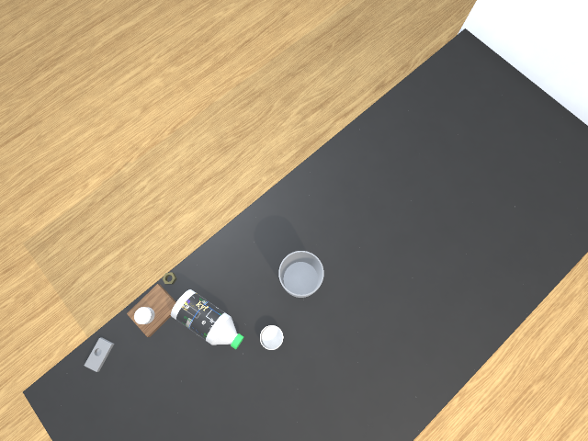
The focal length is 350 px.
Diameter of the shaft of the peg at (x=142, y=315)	0.036m
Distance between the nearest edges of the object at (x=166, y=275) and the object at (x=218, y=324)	0.051m
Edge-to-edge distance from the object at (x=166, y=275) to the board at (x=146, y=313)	0.011m
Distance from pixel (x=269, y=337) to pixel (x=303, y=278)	0.149m
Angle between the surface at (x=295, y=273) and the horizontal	0°
